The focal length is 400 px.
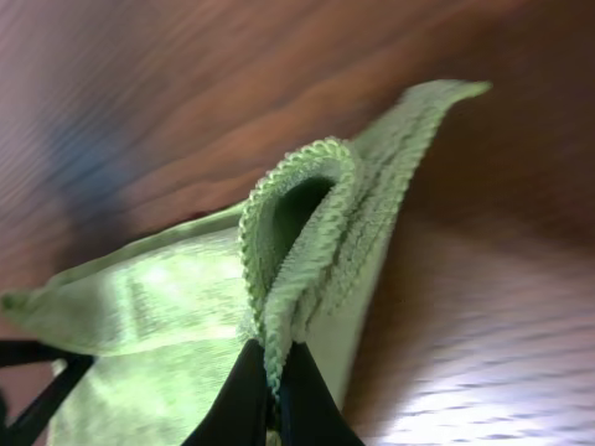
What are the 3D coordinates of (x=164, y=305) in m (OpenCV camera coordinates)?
(-0.066, 0.041, 0.196)

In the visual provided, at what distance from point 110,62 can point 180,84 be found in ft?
0.194

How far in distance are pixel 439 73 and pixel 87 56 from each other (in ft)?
0.665

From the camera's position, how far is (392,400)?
15.1cm

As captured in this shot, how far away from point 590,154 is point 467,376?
0.254 ft

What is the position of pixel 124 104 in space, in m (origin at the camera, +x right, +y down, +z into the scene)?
(-0.096, -0.066, 0.216)

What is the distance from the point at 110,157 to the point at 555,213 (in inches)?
8.38

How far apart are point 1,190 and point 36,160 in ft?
0.194

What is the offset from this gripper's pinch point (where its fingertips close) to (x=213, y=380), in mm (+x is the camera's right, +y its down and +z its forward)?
(-32, 39, 89)

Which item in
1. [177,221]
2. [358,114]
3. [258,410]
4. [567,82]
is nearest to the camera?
[258,410]

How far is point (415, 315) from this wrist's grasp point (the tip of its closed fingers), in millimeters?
69

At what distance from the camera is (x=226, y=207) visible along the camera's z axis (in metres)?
0.185

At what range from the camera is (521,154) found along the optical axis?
0.126 metres

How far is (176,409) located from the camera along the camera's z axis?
0.644ft

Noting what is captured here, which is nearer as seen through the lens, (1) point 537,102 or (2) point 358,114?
(1) point 537,102

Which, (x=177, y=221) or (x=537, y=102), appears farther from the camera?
(x=177, y=221)

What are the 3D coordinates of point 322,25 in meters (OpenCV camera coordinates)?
(0.010, -0.076, 0.155)

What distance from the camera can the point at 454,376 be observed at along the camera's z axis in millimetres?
140

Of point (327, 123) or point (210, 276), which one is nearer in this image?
point (327, 123)

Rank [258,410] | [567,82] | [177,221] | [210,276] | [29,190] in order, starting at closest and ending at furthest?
[258,410]
[567,82]
[210,276]
[177,221]
[29,190]

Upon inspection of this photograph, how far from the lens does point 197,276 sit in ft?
0.600

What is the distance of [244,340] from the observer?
17.2cm

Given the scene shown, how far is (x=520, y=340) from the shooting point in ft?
0.424

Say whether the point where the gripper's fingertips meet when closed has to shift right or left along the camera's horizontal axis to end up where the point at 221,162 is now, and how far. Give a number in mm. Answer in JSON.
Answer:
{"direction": "left", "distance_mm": 29}

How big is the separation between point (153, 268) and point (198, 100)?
85 millimetres

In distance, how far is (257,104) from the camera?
0.172 meters

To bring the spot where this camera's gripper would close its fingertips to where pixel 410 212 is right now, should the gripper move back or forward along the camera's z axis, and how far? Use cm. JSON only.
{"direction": "forward", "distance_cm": 4.9}
